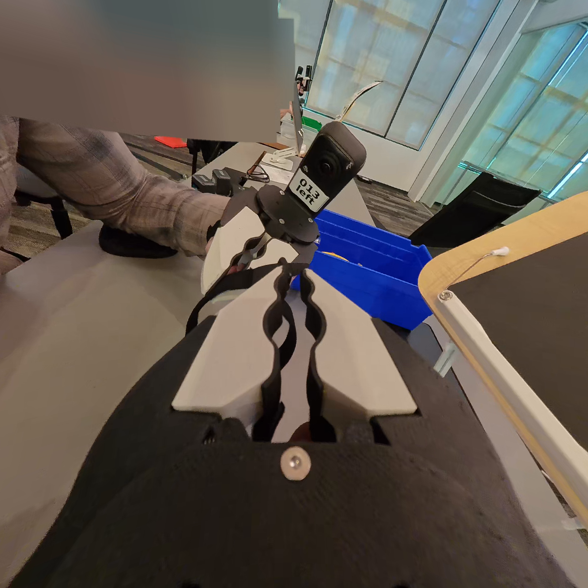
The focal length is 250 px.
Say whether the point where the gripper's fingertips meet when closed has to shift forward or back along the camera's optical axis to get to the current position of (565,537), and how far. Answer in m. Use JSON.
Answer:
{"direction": "forward", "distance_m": 0.129}

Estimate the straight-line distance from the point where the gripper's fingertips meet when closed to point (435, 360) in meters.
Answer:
0.41

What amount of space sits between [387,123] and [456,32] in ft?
4.37

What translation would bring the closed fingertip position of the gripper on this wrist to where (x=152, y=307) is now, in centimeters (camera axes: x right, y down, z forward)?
(-20.4, 3.5, 20.1)

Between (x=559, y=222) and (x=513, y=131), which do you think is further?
(x=513, y=131)

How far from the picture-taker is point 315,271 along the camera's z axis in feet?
1.43

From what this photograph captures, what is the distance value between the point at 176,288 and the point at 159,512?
1.287ft

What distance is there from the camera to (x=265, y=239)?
23.9 centimetres

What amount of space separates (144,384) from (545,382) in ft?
0.85

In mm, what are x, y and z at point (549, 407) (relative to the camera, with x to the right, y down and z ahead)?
(181, 80, 175)

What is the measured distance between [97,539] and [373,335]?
0.08m

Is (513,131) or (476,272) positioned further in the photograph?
(513,131)

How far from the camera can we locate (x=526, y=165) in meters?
4.50

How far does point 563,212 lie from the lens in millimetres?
268

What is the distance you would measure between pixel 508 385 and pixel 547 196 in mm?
6397

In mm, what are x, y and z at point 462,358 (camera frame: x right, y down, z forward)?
(322, 124, 471)

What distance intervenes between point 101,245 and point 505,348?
1.816ft

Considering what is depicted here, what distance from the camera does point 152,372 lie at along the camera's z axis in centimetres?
7.2

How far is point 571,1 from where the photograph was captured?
9.148 feet

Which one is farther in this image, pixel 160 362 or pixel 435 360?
pixel 435 360

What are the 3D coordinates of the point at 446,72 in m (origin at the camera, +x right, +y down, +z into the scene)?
(2.407, -3.488, 3.889)

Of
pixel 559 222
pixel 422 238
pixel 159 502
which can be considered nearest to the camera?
pixel 159 502

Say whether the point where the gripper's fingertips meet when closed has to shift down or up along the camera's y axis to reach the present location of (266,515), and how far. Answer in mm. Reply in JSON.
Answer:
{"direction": "down", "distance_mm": 53}

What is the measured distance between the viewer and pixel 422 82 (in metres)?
3.97

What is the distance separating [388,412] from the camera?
0.06m

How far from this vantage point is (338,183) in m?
0.22

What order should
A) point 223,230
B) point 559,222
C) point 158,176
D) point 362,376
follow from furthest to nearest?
point 158,176, point 559,222, point 223,230, point 362,376
